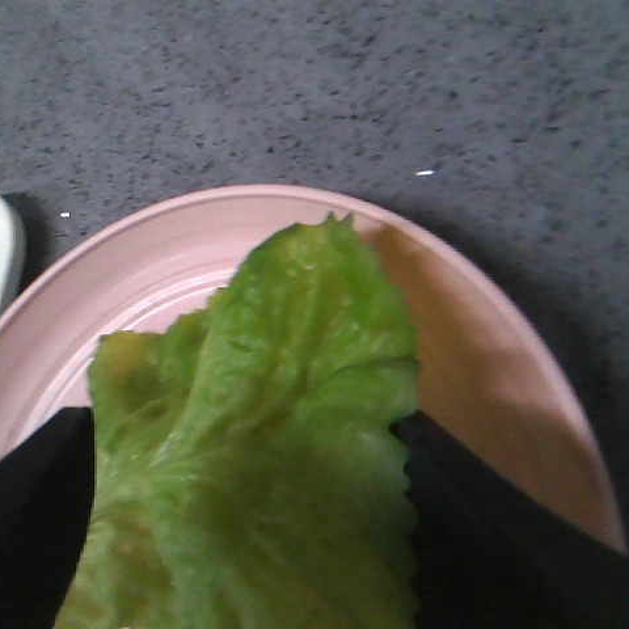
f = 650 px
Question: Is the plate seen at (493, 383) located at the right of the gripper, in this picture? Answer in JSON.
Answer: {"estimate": true}

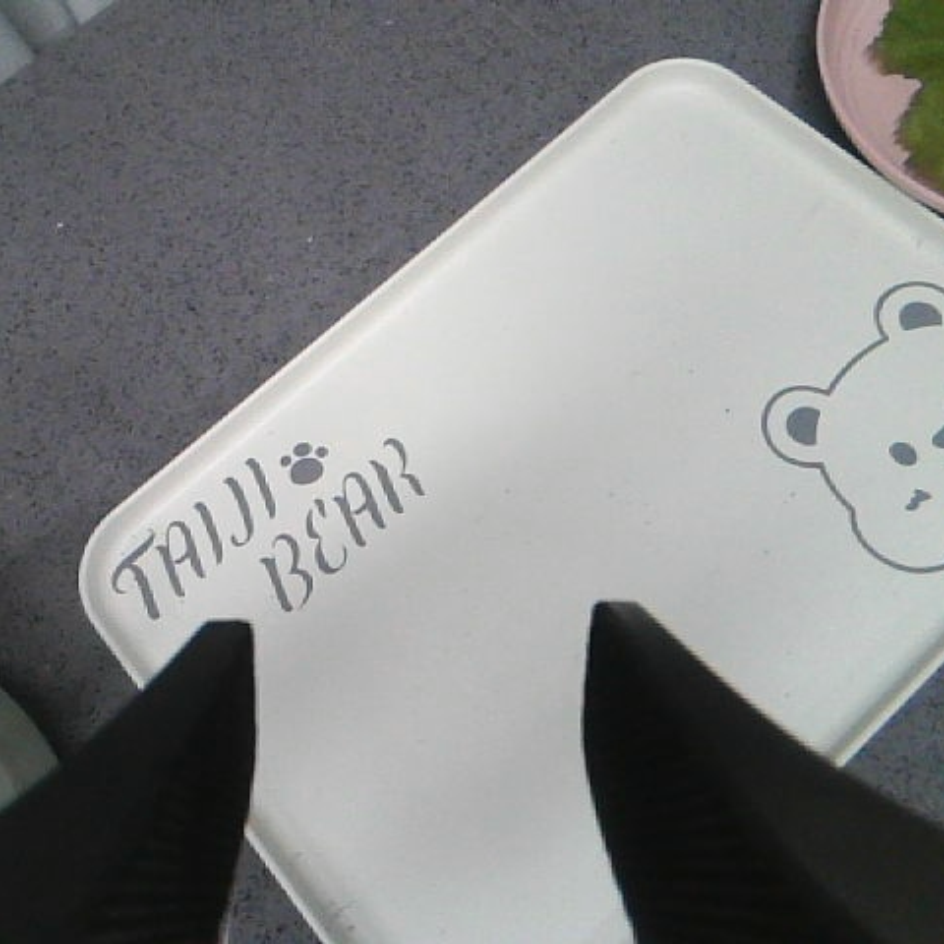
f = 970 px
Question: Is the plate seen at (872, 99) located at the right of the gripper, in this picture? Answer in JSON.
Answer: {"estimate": true}

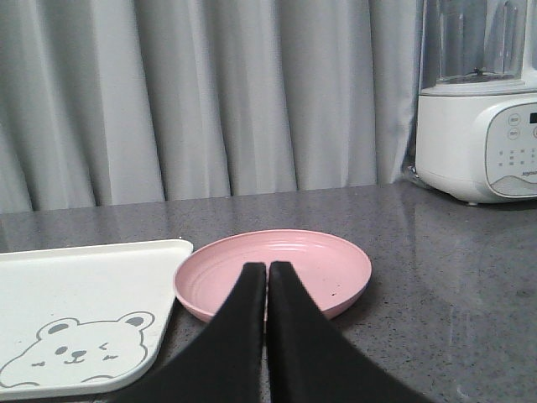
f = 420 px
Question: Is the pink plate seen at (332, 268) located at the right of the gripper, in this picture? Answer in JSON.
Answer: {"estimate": true}

